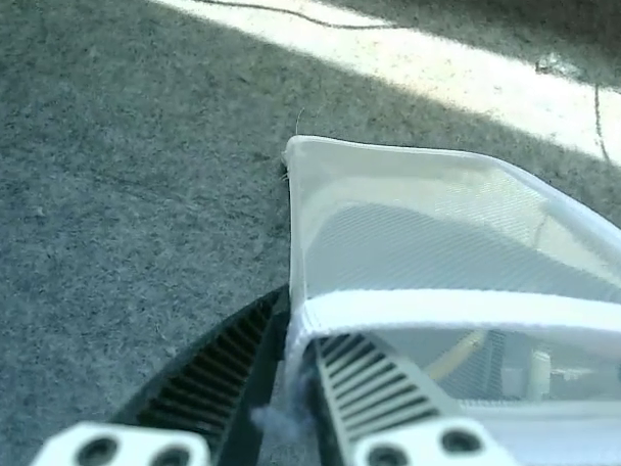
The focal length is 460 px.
the camera and pixel <141, 155> less than 4.9 inches apart? (yes/no)
Answer:
No.
the camera and pixel <185, 129> less than 20 inches apart? (yes/no)
Answer:
Yes.
the camera and pixel <118, 91> less than 20 inches apart? (yes/no)
Answer:
Yes.
the camera and pixel <28, 115> less than 20 inches apart? (yes/no)
Answer:
Yes.
the camera and pixel <472, 53> less than 6 inches apart? (yes/no)
Answer:
No.
the camera and pixel <604, 152> less than 9 inches apart? (yes/no)
Answer:
No.
